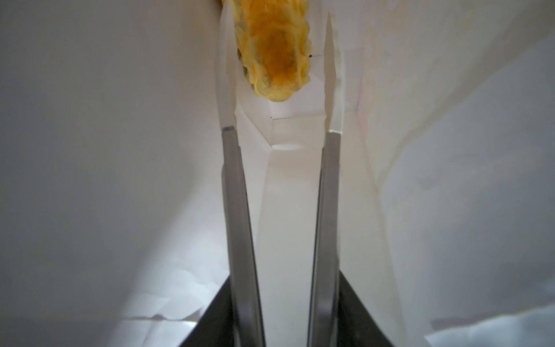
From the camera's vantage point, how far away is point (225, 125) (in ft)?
0.303

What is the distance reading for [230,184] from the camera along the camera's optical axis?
0.262 ft

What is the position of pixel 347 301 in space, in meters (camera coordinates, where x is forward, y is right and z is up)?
(0.065, 0.022, -0.041)

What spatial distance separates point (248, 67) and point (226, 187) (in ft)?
0.399

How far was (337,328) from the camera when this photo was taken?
6.3 centimetres

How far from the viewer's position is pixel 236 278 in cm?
7.1

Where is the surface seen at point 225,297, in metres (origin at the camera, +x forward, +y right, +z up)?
(0.076, -0.022, -0.046)

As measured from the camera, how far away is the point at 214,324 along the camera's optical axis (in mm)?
65

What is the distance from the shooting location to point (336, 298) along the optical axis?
2.70 inches

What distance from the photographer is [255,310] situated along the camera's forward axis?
0.068 meters

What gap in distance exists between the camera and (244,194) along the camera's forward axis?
8.0 centimetres

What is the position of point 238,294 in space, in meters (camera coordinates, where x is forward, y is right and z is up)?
(0.069, -0.015, -0.041)

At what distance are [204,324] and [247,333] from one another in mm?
14

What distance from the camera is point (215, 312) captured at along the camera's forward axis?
69 mm
